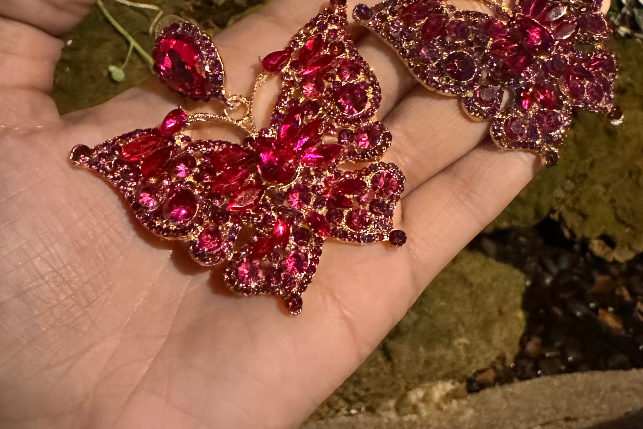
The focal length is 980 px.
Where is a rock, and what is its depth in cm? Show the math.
Position in the image: (441, 340)
Endpoints: (318, 416), (522, 273)
Apparent span = sqrt((522 - 318)^2 + (416 - 273)^2) = 249 px
Physical span ≈ 20.0 cm
Depth = focal length * physical span / apparent span = 980 * 20.0 / 249 = 78.7 cm
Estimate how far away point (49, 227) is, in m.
0.59
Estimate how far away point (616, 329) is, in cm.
82.8
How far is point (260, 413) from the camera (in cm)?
60.0
